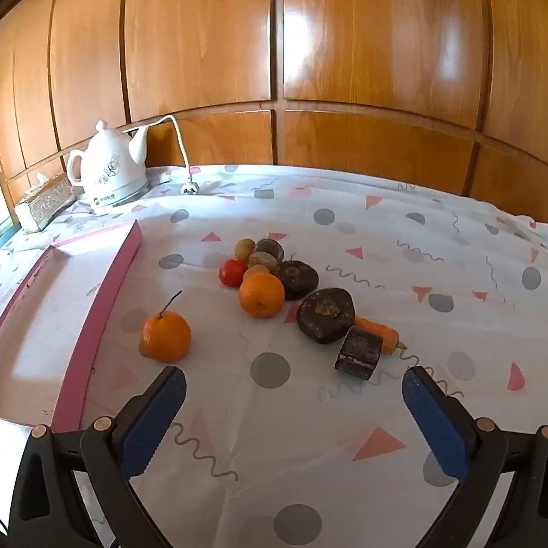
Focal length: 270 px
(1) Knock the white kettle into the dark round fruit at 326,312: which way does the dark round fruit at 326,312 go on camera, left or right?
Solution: right
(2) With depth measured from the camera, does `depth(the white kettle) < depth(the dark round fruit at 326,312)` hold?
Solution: no
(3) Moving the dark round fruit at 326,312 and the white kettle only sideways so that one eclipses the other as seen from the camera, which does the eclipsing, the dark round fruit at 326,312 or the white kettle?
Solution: the dark round fruit
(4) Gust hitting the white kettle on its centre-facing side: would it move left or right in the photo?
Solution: left
